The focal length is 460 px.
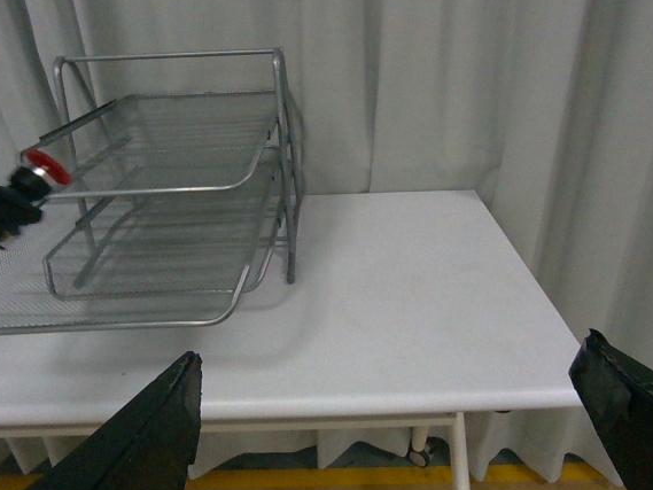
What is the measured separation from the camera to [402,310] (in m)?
0.536

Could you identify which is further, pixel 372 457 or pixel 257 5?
pixel 372 457

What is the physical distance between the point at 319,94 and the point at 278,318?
37.0 centimetres

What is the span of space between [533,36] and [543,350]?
0.441 metres

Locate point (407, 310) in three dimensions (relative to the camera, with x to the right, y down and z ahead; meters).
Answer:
(0.096, 0.077, 0.536)

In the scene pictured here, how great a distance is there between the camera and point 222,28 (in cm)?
68.2

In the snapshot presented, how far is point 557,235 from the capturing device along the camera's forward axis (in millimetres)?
770

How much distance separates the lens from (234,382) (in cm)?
44.9

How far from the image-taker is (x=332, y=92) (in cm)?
71.1

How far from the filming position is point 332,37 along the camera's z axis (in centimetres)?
66.7

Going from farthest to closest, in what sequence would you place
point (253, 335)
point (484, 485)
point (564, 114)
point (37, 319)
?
point (484, 485) > point (564, 114) > point (253, 335) > point (37, 319)

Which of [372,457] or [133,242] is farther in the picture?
[372,457]

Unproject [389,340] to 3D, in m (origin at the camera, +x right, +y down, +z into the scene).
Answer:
(0.068, 0.103, 0.492)

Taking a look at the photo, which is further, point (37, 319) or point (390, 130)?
point (390, 130)

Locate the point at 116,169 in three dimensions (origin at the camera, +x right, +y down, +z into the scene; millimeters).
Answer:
(-326, -118, 714)

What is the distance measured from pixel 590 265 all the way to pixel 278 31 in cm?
62.9

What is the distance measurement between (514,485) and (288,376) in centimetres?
81.6

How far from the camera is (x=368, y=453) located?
1120mm

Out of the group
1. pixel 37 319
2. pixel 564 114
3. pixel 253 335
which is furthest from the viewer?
pixel 564 114

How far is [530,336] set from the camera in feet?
1.601

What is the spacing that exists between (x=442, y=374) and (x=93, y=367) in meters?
0.358

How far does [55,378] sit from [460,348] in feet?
1.373

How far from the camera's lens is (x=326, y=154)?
77.3 cm
